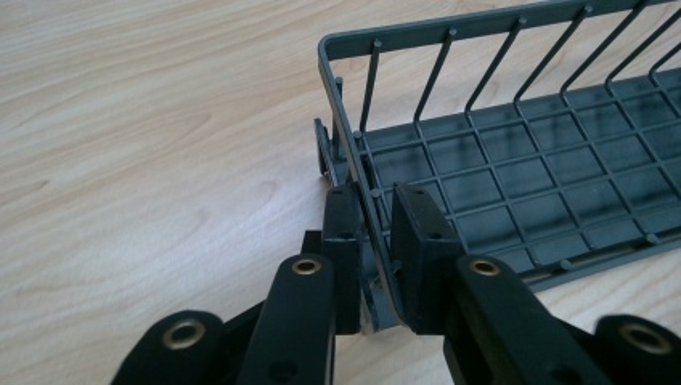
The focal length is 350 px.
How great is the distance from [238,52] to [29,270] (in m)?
0.181

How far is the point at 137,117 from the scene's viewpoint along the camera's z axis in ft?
0.730

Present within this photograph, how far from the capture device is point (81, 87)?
23.0cm

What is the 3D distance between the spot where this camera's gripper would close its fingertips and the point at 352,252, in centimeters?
3.7

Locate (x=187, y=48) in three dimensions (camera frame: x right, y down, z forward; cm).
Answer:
(-10.9, -10.3, 24.6)

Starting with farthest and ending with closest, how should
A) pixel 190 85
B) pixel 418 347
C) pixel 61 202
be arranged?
1. pixel 190 85
2. pixel 61 202
3. pixel 418 347

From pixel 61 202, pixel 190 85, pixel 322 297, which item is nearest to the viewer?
pixel 322 297

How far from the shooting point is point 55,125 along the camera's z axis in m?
0.217

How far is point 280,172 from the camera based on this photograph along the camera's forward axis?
212mm

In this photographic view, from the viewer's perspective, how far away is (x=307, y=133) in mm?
224

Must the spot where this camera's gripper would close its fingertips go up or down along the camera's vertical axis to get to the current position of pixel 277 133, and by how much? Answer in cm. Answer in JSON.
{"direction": "up", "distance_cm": 4.5}

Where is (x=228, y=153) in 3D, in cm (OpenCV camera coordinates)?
(-6.9, -2.5, 21.6)

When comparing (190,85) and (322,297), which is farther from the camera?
(190,85)

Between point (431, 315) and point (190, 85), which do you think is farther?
point (190, 85)

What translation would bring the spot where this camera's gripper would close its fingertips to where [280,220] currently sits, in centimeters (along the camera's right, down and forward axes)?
(-4.4, 0.8, 8.7)

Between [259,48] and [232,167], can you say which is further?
[259,48]

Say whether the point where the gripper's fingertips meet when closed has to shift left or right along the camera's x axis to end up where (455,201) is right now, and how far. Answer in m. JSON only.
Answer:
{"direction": "right", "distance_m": 0.055}

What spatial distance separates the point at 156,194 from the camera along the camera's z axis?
203mm

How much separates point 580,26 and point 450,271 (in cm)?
29.6

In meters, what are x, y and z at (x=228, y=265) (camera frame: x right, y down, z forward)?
(-0.061, 0.039, 0.189)

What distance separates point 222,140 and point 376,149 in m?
0.097

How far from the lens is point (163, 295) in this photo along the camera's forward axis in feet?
0.594

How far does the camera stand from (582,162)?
214mm

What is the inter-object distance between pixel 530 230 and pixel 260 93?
187 mm

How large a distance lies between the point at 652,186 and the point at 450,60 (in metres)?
0.151

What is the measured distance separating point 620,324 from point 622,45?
0.302 metres

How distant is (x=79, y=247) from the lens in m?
0.189
